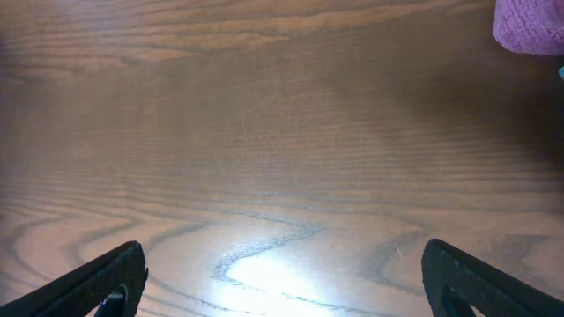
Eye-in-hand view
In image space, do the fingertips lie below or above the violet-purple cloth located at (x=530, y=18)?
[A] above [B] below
[B] below
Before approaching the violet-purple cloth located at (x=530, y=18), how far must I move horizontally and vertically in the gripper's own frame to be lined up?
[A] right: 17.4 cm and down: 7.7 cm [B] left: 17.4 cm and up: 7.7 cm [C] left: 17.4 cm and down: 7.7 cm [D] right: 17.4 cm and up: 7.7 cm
[D] right: 17.4 cm and up: 7.7 cm
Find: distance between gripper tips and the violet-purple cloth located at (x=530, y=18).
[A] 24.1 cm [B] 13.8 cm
[A] 24.1 cm
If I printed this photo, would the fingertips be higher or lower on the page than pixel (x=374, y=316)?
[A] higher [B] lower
[A] higher
